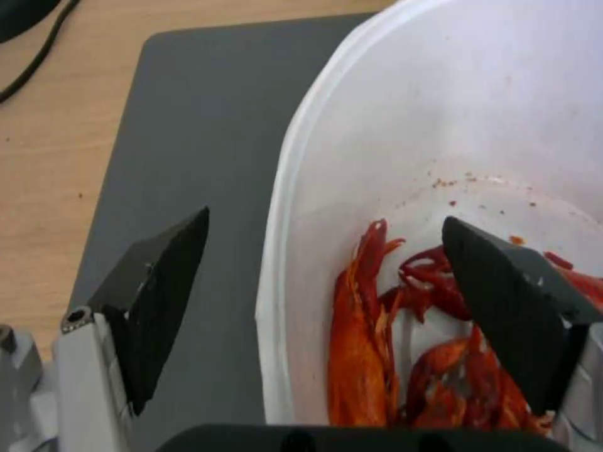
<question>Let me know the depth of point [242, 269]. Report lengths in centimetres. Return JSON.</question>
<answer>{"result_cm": 18.8}</answer>
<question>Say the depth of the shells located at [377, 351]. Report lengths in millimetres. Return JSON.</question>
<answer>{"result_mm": 128}</answer>
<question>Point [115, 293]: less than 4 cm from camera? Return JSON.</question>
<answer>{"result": false}</answer>
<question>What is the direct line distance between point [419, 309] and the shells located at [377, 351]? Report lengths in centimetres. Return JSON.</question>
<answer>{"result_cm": 4.1}</answer>
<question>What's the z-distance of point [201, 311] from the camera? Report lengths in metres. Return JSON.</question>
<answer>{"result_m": 0.178}</answer>
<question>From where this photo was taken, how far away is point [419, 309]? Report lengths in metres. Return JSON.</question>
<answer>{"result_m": 0.157}</answer>
